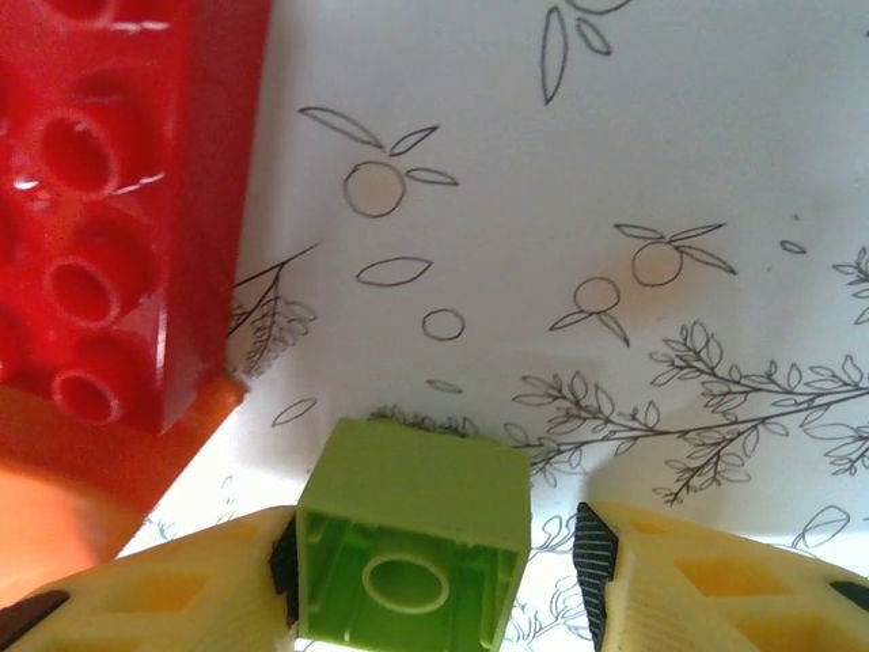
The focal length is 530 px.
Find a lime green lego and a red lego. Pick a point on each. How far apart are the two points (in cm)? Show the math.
Lime green lego: at (414, 516), depth ≈ 7.1 cm
Red lego: at (128, 95), depth ≈ 5.2 cm
Gap in the image plane ≈ 5.6 cm
Depth gap = 7.1 − 5.2 = 1.9 cm
Straight-line distance = √(gap in the image plane² + depth gap²) = √(5.6² + 1.9²) = 5.9 cm
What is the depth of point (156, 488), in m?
0.075
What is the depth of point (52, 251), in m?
0.062
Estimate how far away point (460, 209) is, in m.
0.073
